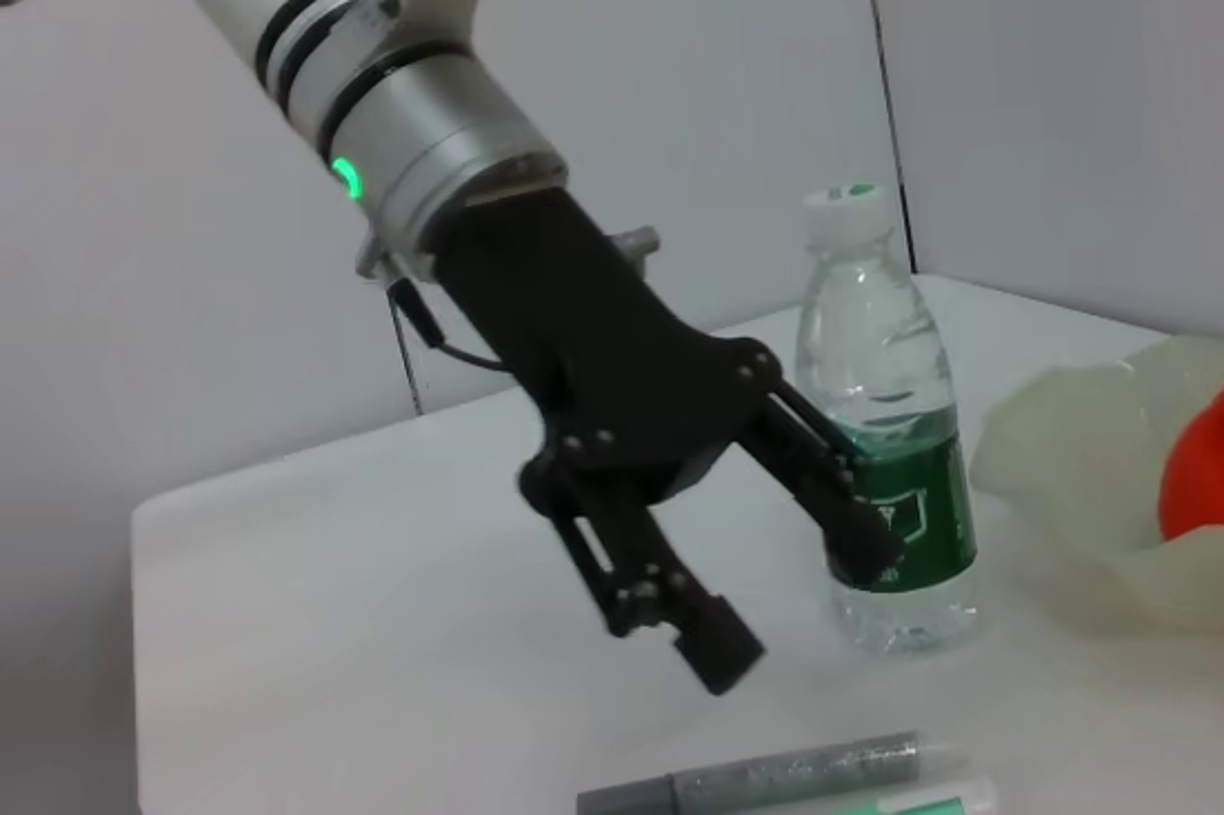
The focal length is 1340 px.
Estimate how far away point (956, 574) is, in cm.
51.2
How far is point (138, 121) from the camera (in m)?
0.845
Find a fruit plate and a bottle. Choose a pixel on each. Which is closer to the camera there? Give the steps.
Fruit plate: at (1074, 449), depth ≈ 59.8 cm
Bottle: at (871, 360), depth ≈ 49.2 cm
Depths: 49.2 < 59.8
Closer to the camera: bottle
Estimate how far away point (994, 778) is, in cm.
43.7
